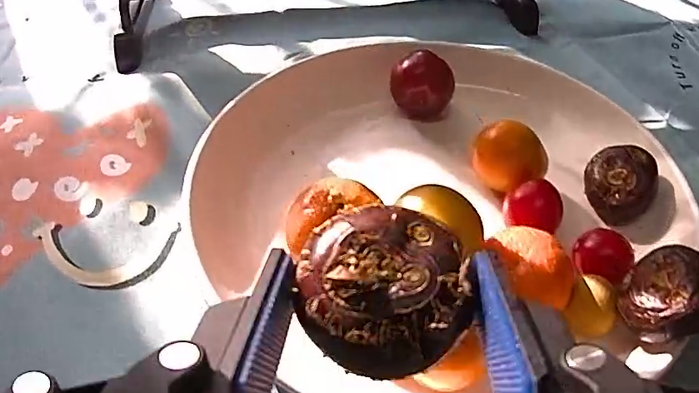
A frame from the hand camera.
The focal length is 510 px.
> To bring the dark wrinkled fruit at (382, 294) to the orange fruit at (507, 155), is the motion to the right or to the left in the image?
Right.
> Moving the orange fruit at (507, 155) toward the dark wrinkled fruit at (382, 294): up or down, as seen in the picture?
Down.
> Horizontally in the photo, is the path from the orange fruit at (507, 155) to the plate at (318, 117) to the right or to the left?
Left.
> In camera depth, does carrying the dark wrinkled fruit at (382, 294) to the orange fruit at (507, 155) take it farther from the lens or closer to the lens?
Farther.
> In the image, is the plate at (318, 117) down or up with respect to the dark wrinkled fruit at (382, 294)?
Up.
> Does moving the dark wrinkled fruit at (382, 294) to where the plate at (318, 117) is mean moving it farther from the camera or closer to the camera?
Farther.
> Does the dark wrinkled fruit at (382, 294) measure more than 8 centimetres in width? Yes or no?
No.
